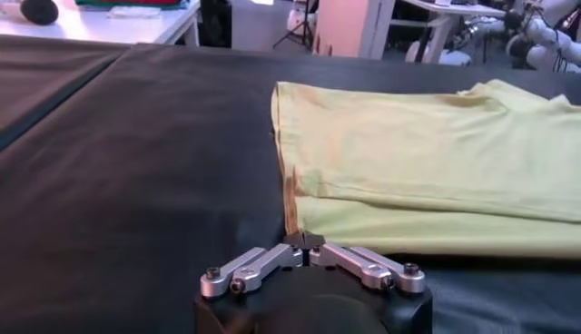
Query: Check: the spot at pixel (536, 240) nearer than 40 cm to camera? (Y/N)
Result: Y
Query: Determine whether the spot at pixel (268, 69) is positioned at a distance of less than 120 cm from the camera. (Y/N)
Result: Y
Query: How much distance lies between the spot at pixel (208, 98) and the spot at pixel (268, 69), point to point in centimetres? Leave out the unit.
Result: 15.5
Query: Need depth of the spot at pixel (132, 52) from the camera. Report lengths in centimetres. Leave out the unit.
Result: 55.9
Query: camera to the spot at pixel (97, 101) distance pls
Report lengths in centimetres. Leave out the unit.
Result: 40.4
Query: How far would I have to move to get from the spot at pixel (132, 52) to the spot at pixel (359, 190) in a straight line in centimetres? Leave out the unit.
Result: 51.3
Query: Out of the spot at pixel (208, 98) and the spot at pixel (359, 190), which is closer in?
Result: spot at pixel (359, 190)
